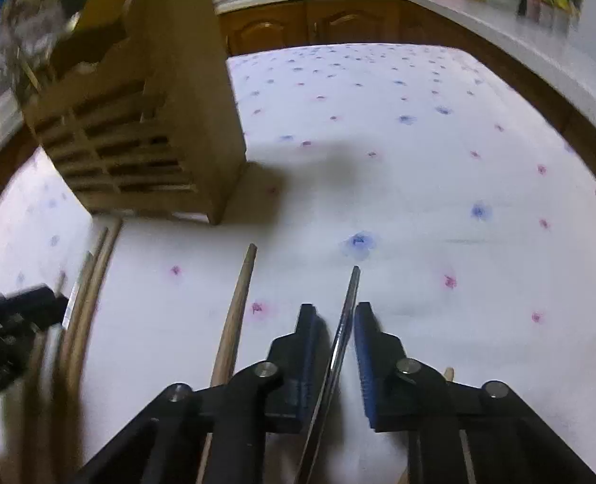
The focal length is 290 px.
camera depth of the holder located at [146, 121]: 12 cm
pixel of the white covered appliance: not found
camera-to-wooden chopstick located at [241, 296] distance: 14 cm
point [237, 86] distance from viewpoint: 30 cm
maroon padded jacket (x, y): not visible
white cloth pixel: [469, 149]
